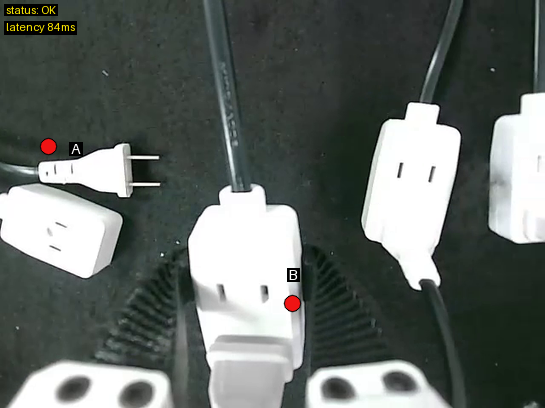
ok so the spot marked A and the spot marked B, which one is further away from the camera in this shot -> spot marked A
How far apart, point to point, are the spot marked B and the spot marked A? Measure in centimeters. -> 13.8
